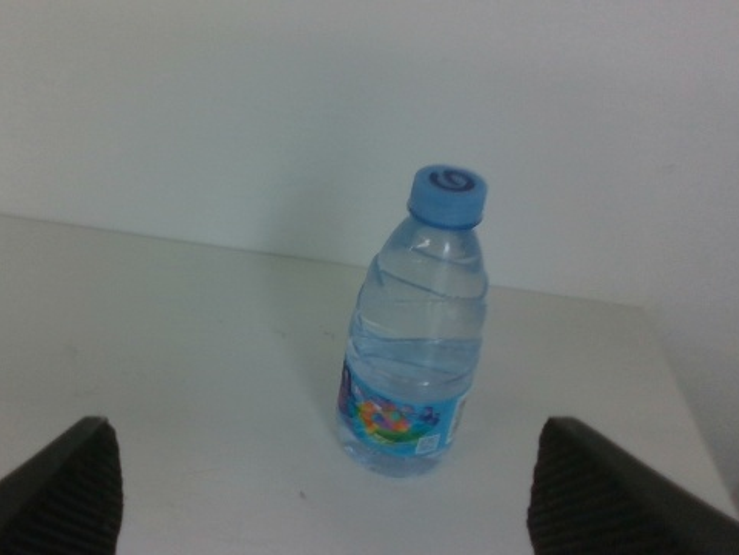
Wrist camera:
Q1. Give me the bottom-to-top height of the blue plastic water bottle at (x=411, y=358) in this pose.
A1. 16.9cm.

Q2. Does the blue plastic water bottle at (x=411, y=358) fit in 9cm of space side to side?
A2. Yes.

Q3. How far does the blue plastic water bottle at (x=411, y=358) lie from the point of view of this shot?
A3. 32.9cm.

